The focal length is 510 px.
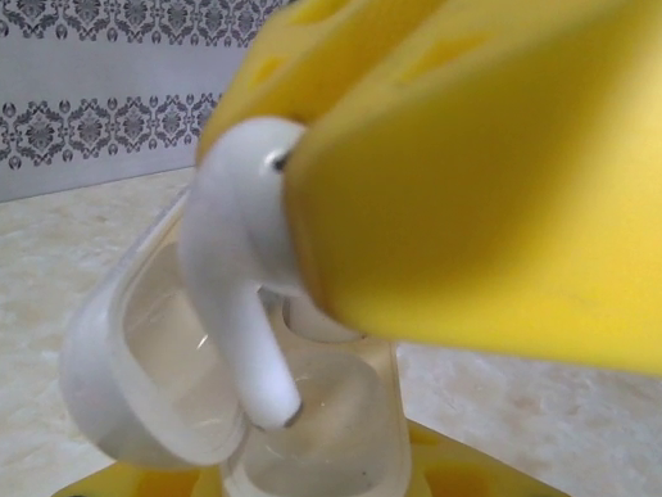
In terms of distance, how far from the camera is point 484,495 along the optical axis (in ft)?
0.219

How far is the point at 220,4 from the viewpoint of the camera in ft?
2.165

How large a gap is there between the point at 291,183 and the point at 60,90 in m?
0.600

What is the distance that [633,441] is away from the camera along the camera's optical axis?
1.326 ft

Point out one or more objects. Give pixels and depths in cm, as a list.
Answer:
- translucent white charging case [327,462]: 5.8 cm
- white earbud [231,270]: 4.6 cm

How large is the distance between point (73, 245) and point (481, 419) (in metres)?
0.403

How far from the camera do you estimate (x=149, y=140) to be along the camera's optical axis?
2.154 ft

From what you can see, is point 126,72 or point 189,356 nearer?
point 189,356

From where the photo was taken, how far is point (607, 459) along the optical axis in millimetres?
379

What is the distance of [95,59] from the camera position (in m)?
0.553

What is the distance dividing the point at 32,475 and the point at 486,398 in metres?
0.326

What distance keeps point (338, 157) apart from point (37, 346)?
393 mm

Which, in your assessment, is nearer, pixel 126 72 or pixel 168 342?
pixel 168 342

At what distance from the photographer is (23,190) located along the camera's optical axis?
543mm

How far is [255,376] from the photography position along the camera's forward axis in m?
0.057

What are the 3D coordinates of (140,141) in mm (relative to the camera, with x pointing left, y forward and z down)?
(248, 646, -138)

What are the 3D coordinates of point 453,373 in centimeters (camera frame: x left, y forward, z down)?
(-10.4, 43.2, 10.6)

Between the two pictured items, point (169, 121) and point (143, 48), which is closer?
point (143, 48)
